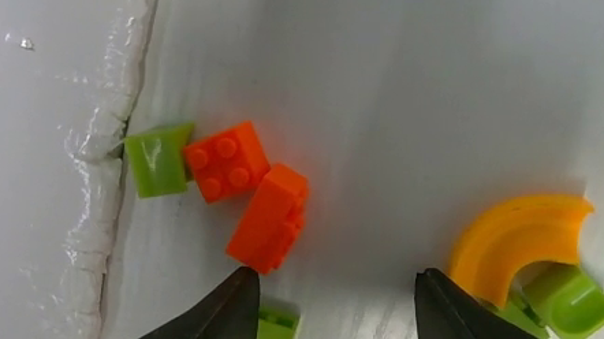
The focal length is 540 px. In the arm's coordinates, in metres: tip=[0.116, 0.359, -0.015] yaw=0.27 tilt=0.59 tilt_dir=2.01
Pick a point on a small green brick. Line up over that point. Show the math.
Small green brick: pixel (278, 330)
Where the gripper would land: (337, 276)
Offset right in the image ≈ -0.017 m
Offset up in the image ≈ -0.015 m
Image right, in the arm's axes = (cos(yaw), sin(yaw)) = (cos(0.27), sin(0.27)) = (0.964, 0.267)
Image up, in the arm's axes = (-sin(yaw), cos(yaw)) = (-0.267, 0.964)
Move = offset right × image right + offset up × image up = -0.017 × (0.964, 0.267) + (-0.015) × (-0.267, 0.964) = (-0.012, -0.019) m
Goal = tip + move = (0.116, 0.359) + (-0.012, -0.019) = (0.104, 0.340) m
Length of the move = √((-0.012)² + (-0.019)²) = 0.022 m
Lined up to begin with (within 0.02 m)? 0.022 ≥ 0.02, so no
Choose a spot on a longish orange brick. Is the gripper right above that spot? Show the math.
Longish orange brick: pixel (268, 218)
Where the gripper would land: (337, 276)
Offset right in the image ≈ -0.015 m
Offset up in the image ≈ 0.021 m
Image right, in the arm's axes = (cos(yaw), sin(yaw)) = (cos(0.27), sin(0.27)) = (0.964, 0.267)
Image up, in the arm's axes = (-sin(yaw), cos(yaw)) = (-0.267, 0.964)
Move = offset right × image right + offset up × image up = -0.015 × (0.964, 0.267) + 0.021 × (-0.267, 0.964) = (-0.020, 0.016) m
Goal = tip + move = (0.116, 0.359) + (-0.020, 0.016) = (0.096, 0.375) m
Length of the move = √((-0.020)² + 0.016²) = 0.026 m
Lined up (within 0.02 m)? 0.026 ≥ 0.02, so no
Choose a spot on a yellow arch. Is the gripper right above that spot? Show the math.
Yellow arch: pixel (521, 235)
Where the gripper would land: (337, 276)
Offset right in the image ≈ 0.049 m
Offset up in the image ≈ 0.015 m
Image right, in the arm's axes = (cos(yaw), sin(yaw)) = (cos(0.27), sin(0.27)) = (0.964, 0.267)
Image up, in the arm's axes = (-sin(yaw), cos(yaw)) = (-0.267, 0.964)
Move = offset right × image right + offset up × image up = 0.049 × (0.964, 0.267) + 0.015 × (-0.267, 0.964) = (0.043, 0.028) m
Goal = tip + move = (0.116, 0.359) + (0.043, 0.028) = (0.159, 0.387) m
Length of the move = √(0.043² + 0.028²) = 0.051 m
Lined up (within 0.02 m)? 0.051 ≥ 0.02, so no
